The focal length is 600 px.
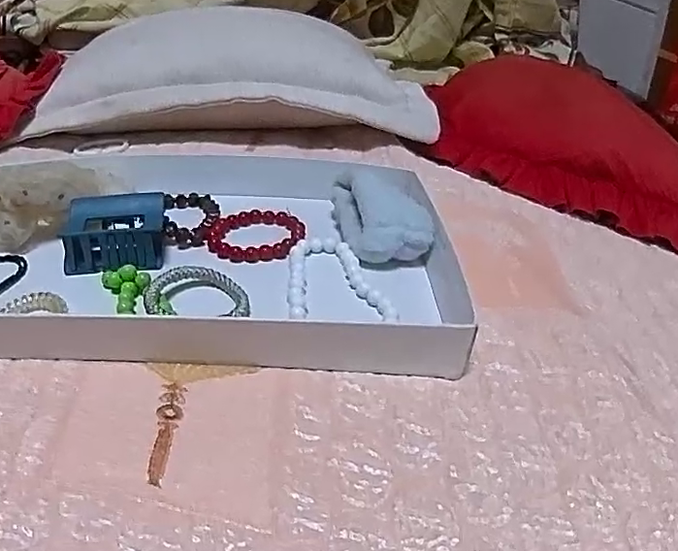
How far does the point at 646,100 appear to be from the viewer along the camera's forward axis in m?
1.276

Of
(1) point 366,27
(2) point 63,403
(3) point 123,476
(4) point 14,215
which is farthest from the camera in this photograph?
(1) point 366,27

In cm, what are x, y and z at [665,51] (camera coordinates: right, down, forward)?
(76.1, -57.9, 120.5)

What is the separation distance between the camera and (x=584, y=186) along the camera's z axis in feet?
1.771

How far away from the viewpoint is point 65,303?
0.319 metres

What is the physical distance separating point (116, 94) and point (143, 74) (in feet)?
0.103

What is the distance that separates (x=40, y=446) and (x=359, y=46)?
55.6cm

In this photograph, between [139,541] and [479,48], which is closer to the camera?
[139,541]

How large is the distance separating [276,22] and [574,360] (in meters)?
0.465

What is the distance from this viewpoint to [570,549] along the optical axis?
0.725 feet

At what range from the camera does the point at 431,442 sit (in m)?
0.266

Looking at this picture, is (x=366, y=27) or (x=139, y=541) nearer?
(x=139, y=541)

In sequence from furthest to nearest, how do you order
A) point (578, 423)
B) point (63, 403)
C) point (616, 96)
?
point (616, 96) > point (578, 423) > point (63, 403)

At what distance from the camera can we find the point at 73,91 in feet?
1.737

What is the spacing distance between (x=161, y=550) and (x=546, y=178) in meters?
0.483

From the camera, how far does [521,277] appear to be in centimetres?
40.8

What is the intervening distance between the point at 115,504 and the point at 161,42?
491mm

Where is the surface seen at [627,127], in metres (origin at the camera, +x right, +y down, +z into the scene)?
(0.295, -0.170, 0.564)

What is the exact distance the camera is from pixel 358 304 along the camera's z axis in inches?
13.92

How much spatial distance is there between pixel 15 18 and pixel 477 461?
3.431 ft

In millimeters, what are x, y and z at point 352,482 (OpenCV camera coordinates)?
(6, 87, 241)

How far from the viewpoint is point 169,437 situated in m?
0.250

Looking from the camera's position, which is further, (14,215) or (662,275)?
(662,275)
